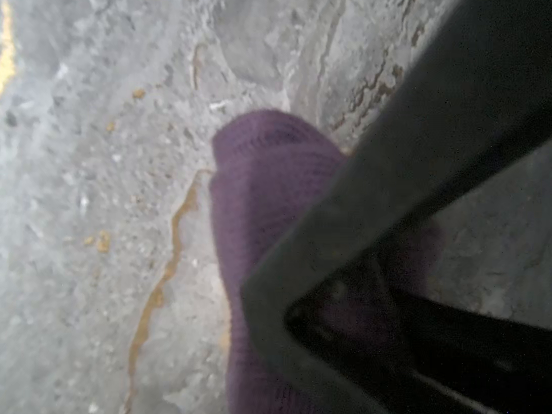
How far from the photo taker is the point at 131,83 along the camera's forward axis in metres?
0.09

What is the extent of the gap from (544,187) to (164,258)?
0.14 metres

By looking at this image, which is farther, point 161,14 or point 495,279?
point 495,279

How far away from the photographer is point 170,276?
8.7 cm

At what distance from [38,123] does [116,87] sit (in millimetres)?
17

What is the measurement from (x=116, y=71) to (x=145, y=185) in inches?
0.97

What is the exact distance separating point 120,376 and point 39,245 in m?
0.03

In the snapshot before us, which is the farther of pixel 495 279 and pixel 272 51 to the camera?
pixel 495 279

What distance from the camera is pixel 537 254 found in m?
0.13

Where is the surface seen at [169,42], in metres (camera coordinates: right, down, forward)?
(-0.024, -0.036, 0.087)

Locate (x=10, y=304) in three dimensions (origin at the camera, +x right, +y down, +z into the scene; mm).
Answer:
(-56, 20, 79)

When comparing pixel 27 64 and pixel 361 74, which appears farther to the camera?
pixel 361 74

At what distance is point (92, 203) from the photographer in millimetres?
83

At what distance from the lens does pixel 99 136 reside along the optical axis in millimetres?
83

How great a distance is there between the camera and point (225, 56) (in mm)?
91

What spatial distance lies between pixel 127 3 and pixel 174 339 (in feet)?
0.24

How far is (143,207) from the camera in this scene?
0.09 m

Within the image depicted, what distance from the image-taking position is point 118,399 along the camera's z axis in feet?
0.28

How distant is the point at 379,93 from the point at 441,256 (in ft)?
0.18

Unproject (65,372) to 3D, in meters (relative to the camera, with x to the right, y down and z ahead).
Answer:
(-0.047, 0.036, 0.081)

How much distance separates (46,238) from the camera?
0.264 ft
